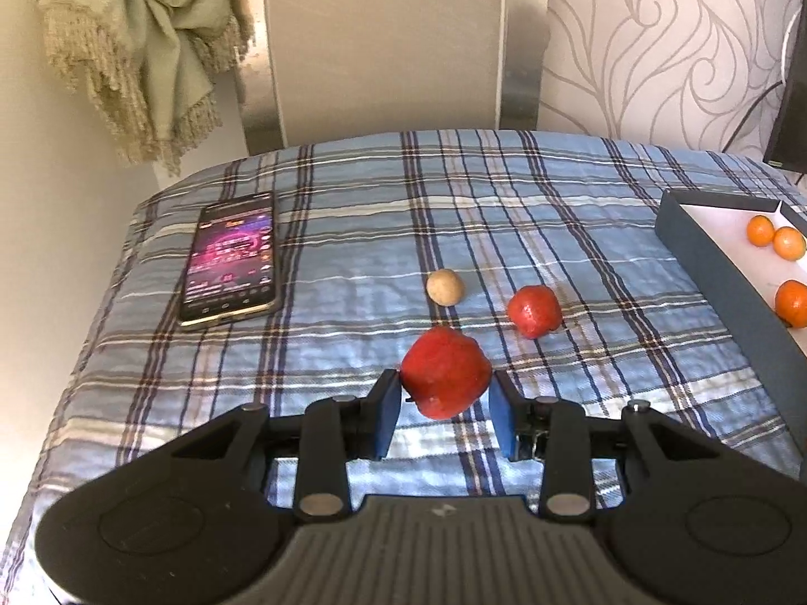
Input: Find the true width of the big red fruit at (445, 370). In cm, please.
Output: Just about 3.0 centimeters.
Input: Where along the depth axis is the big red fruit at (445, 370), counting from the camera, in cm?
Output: I'd say 14.2 centimeters.
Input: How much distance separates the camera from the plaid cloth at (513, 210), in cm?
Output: Roughly 35.7 centimeters from the viewpoint.
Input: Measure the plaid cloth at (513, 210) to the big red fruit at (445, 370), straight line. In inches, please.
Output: About 9.5 inches, straight-line.
